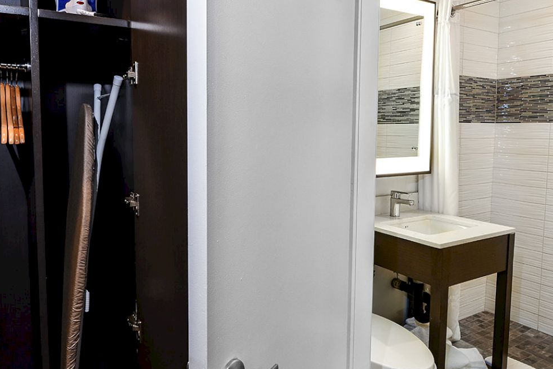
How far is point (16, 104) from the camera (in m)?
1.368
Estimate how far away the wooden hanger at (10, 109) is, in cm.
135.7
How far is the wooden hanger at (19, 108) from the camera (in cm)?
137.0
